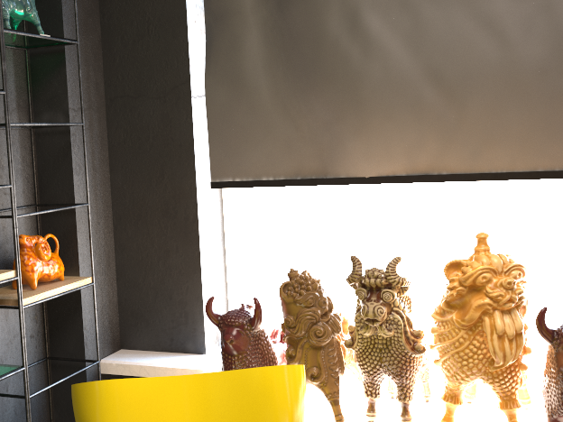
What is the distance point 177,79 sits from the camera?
3456 mm

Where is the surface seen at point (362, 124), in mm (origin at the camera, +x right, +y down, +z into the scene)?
(317, -341, 3185)

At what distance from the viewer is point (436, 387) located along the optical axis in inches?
120

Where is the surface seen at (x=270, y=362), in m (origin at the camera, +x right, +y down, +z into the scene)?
(-0.04, 0.53, 2.80)

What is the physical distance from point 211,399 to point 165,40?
1829 mm

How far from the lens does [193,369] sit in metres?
3.36

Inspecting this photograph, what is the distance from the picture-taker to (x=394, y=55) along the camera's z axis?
10.3 feet

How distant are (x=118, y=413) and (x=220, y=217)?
1734 mm

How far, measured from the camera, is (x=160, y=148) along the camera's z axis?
3.52 m

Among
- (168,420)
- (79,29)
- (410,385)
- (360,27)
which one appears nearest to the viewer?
(168,420)

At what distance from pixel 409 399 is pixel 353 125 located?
1.10m

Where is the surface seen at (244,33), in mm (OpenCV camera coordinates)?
(-158, -745, 3338)

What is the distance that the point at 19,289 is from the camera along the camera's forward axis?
2846mm

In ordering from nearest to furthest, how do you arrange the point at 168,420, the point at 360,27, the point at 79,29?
the point at 168,420, the point at 360,27, the point at 79,29

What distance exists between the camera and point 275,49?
3.32 m

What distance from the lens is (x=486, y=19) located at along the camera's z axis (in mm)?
3027

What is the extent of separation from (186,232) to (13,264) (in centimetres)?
79

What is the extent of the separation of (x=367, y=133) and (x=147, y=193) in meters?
1.04

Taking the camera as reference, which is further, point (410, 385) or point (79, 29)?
point (79, 29)

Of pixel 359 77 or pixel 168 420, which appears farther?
pixel 359 77

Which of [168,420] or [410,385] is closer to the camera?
[168,420]

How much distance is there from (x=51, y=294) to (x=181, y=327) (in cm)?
72

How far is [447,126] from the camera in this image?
3110 mm
